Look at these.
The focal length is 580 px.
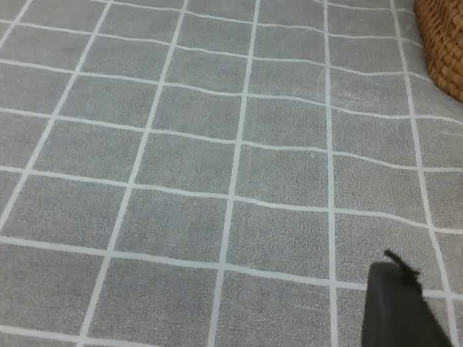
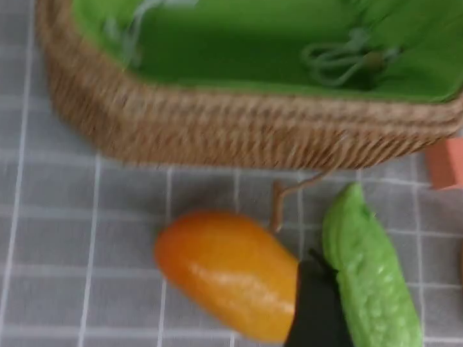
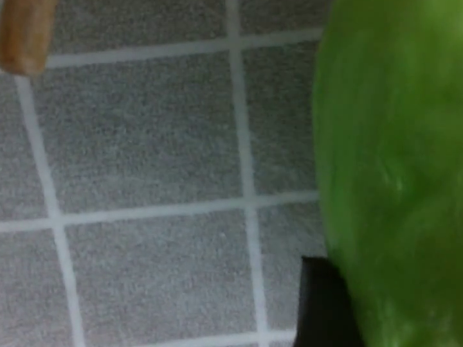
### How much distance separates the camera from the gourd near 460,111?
3.3 inches

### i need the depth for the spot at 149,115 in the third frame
5.4 inches

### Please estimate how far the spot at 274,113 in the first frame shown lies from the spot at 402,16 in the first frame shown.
6.3 inches

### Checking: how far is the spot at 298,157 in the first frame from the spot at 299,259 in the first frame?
2.6 inches

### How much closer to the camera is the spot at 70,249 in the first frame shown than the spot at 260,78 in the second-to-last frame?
7.4 inches

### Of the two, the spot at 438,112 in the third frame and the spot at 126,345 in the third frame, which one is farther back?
the spot at 126,345 in the third frame

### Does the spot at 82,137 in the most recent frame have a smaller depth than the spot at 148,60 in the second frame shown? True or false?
true

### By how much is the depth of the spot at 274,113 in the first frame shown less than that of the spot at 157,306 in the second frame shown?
2.1 inches

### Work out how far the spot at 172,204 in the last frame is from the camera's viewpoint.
5.7 inches

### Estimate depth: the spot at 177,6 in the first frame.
15.8 inches

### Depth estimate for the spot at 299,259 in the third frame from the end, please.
10.3 inches

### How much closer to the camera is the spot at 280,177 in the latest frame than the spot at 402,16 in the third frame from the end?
11.0 inches

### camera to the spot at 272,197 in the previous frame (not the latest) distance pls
16.7 inches

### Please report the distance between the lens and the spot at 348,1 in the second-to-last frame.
17.4 inches

